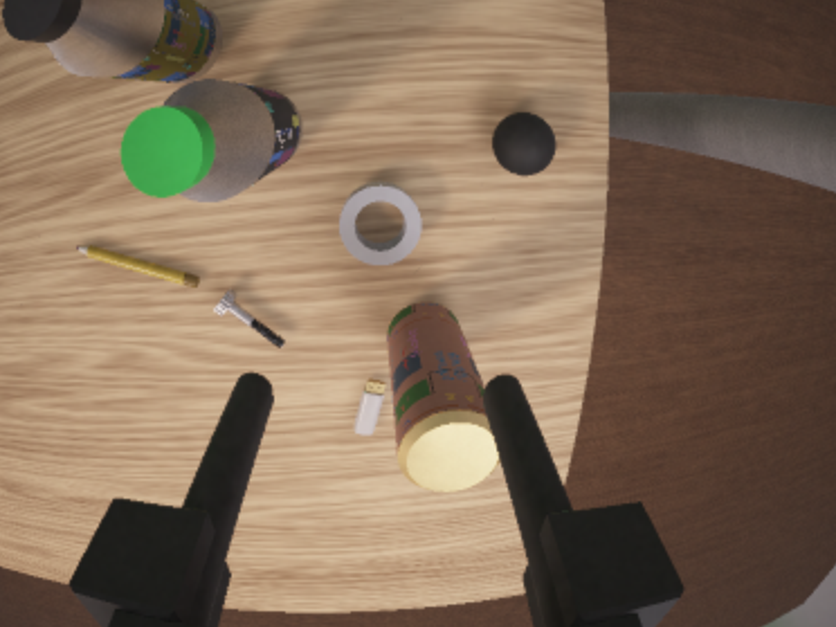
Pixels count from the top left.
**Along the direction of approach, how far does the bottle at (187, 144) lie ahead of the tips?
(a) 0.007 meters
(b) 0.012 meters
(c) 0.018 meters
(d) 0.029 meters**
(d) 0.029 meters

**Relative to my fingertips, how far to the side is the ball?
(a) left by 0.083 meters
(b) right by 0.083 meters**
(b) right by 0.083 meters

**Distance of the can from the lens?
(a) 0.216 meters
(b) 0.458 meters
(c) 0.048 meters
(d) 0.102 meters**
(a) 0.216 meters

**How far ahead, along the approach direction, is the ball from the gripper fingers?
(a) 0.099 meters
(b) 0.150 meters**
(b) 0.150 meters

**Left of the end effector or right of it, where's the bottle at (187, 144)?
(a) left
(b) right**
(a) left

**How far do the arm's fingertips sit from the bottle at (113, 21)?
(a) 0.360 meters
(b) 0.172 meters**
(b) 0.172 meters

